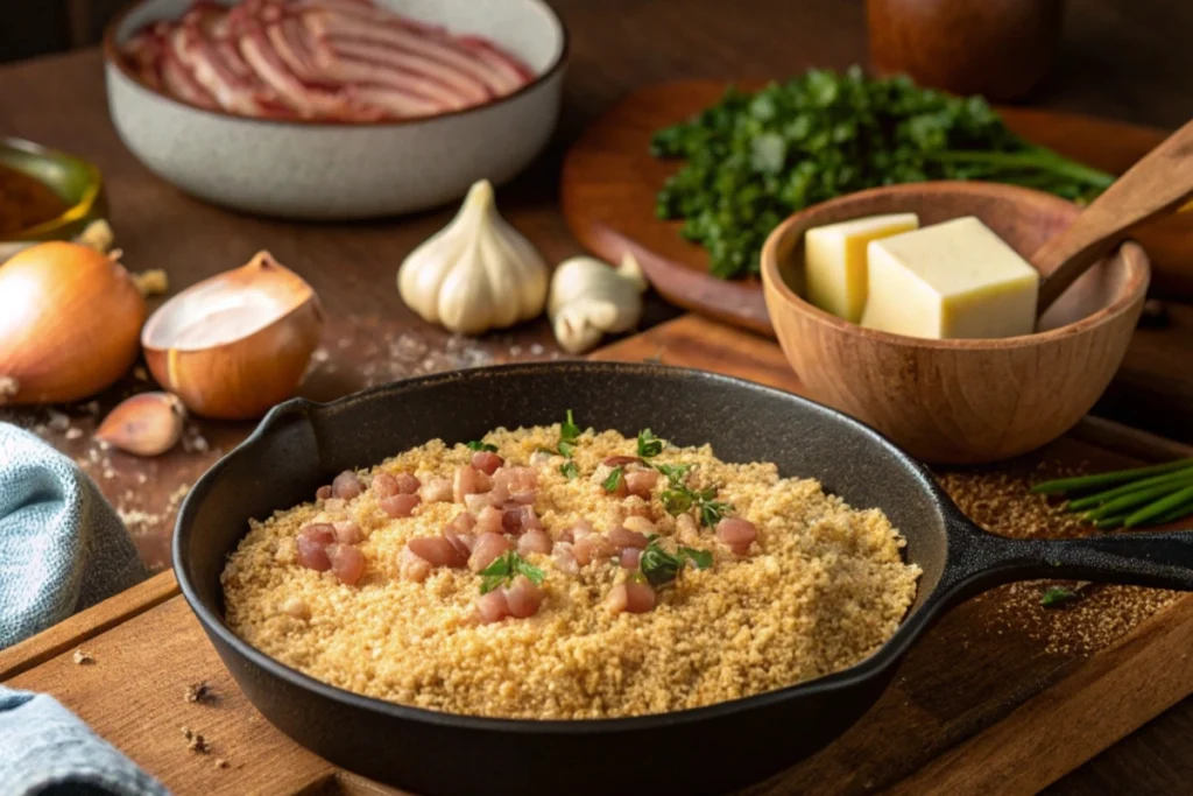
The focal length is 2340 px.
the chopped parsley garnish @ (669, 563) distance from viewpoint: 0.724 metres
the chopped parsley garnish @ (669, 563) / the wooden bowl @ (959, 371) distance: 0.155 metres
line length the fresh parsley bunch @ (834, 155) to the butter block @ (950, 284): 0.182 metres
sensor-to-small garlic clove @ (145, 424) distance: 0.913 metres
the butter block @ (950, 284) camera distance: 0.845 metres
